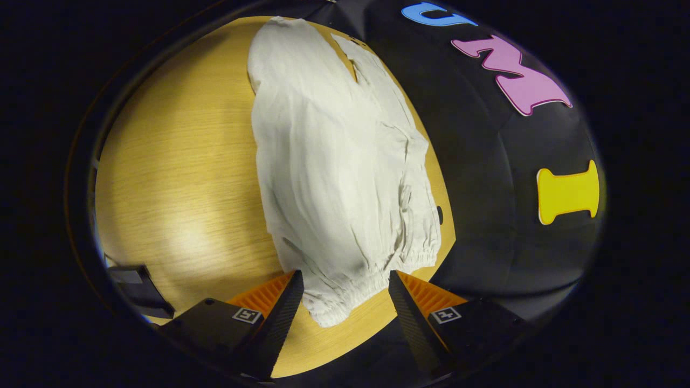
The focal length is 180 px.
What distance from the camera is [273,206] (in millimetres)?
130

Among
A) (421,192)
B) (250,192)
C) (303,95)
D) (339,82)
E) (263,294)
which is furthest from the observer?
(421,192)

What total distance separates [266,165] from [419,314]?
161 mm

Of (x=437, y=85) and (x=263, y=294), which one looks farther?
(x=437, y=85)

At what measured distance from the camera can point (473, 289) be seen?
0.367m

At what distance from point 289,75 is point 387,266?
304 millimetres

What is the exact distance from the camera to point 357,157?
206mm

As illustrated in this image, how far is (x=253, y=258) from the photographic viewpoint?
110mm

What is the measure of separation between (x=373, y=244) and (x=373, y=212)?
4.4 centimetres

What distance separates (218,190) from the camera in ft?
0.336

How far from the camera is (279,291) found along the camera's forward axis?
0.307 ft

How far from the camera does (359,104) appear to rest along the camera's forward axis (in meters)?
0.245

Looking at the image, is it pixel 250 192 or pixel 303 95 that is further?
pixel 303 95

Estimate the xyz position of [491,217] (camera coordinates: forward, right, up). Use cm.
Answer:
(35.1, 40.7, -6.2)

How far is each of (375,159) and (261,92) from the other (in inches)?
6.91

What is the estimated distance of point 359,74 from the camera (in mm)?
308

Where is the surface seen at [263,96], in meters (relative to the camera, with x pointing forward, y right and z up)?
(0.134, -0.085, 0.119)

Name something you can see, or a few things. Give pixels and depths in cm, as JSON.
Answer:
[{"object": "waistband", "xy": [371, 279], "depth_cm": 17.3}]
